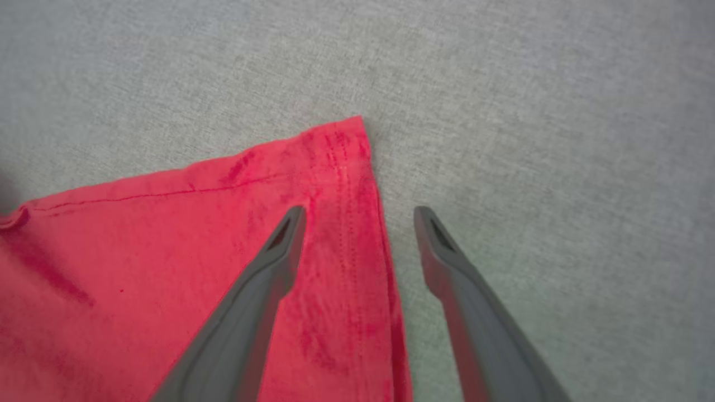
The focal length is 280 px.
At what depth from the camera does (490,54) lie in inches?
4.88

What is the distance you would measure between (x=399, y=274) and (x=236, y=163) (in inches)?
3.62

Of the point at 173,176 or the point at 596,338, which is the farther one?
the point at 173,176

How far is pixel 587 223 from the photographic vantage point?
112 mm

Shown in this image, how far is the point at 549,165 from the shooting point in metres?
0.116

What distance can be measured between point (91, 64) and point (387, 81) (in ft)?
0.562

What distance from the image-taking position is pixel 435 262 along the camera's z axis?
81 millimetres

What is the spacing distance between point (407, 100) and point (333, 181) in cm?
5.0

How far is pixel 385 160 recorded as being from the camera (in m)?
0.123

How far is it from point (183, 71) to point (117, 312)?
13.1 centimetres

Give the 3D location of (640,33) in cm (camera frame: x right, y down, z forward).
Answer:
(13.3, -7.7, 11.8)

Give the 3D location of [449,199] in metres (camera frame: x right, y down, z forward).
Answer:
(0.041, 0.000, 0.119)

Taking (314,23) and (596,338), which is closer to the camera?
(596,338)

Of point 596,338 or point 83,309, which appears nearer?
point 596,338

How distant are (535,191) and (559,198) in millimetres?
11

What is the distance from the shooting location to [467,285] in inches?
2.79

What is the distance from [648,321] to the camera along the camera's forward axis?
0.347 ft

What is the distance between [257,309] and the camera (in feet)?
0.221

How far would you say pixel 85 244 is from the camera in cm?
14.1

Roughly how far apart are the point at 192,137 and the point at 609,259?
0.651 feet

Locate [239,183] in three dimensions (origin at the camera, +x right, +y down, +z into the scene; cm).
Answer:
(-5.6, -0.7, 13.1)
